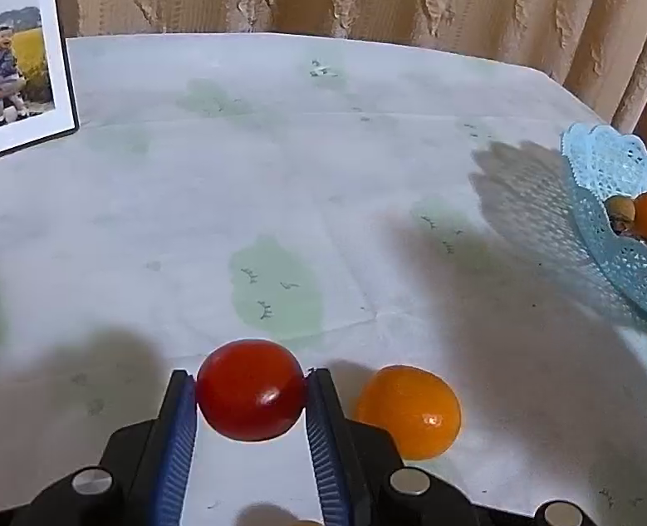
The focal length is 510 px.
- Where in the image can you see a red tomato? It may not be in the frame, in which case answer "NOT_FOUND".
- (x=250, y=388)
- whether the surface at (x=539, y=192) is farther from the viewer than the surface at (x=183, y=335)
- yes
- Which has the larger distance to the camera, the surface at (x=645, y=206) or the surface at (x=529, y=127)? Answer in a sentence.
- Measured from the camera, the farther of the surface at (x=645, y=206) and the surface at (x=529, y=127) is the surface at (x=529, y=127).
